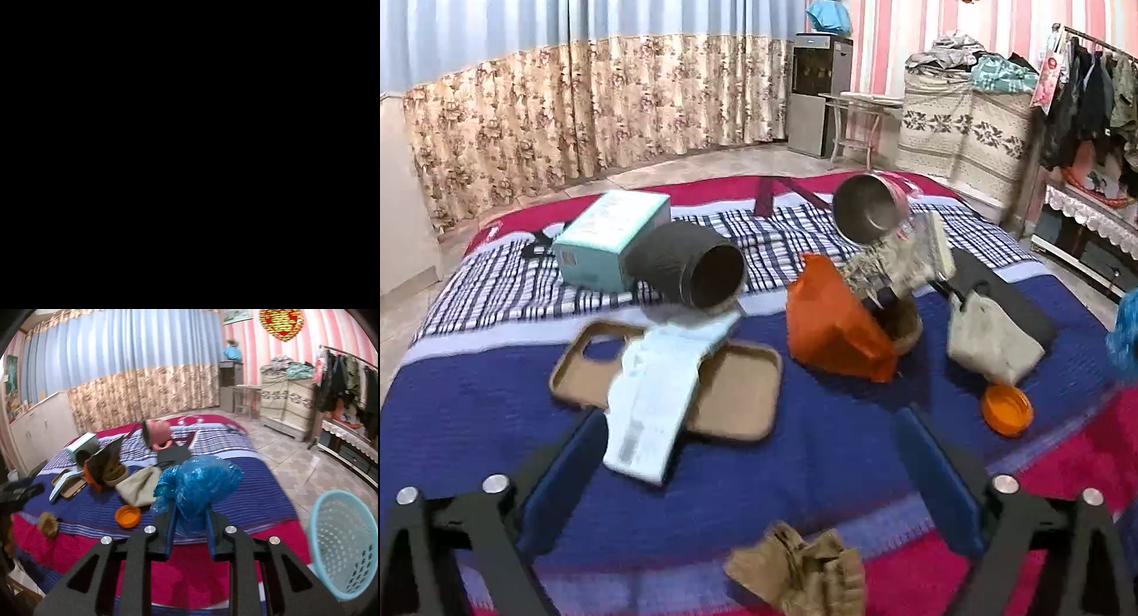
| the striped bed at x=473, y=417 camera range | 7.2 in |
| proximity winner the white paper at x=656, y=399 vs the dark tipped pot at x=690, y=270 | the white paper |
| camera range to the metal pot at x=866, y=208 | 14.1 in |
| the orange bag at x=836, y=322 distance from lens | 8.5 in |
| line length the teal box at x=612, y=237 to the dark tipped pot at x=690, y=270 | 3.6 in |
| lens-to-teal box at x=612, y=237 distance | 11.1 in |
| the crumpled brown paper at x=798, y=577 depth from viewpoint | 4.8 in |
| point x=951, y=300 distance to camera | 10.9 in |
